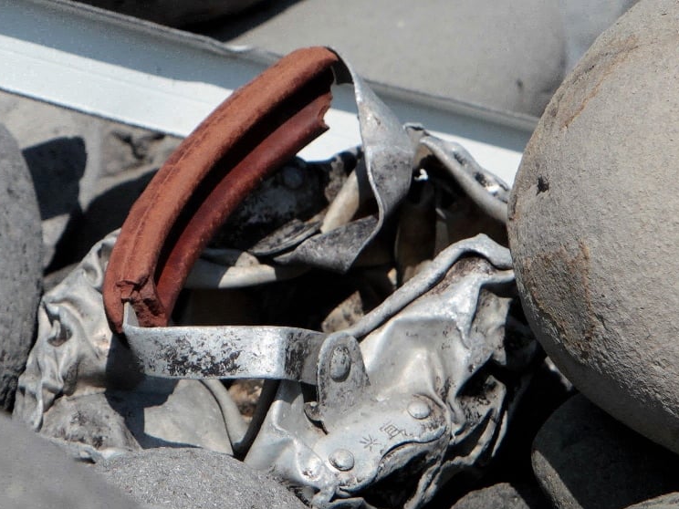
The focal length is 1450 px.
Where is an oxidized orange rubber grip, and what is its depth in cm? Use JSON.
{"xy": [214, 181], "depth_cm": 50.4}
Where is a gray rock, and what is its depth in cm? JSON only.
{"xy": [211, 490], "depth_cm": 41.0}
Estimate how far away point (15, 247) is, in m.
0.51
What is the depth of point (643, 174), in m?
0.40
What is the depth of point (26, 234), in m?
0.52
